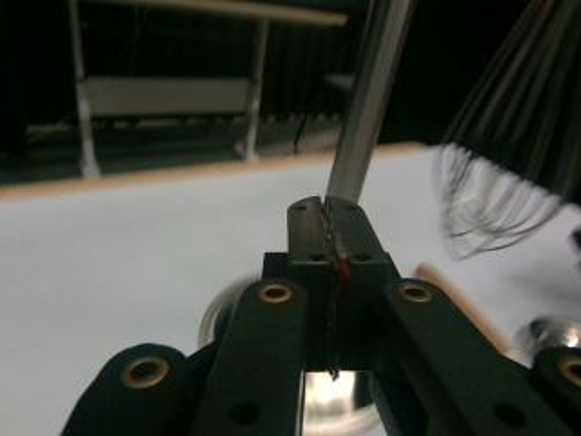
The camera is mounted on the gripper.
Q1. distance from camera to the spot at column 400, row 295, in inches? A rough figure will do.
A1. 3 in from the camera.

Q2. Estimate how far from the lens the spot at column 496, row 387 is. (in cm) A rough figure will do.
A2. It's roughly 5 cm from the lens.

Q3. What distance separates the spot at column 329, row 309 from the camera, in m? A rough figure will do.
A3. Roughly 0.08 m from the viewpoint.

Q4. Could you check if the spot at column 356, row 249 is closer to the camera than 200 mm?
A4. Yes

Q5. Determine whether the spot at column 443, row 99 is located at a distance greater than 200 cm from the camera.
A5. No

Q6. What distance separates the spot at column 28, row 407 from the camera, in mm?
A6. The camera is 213 mm from the spot at column 28, row 407.

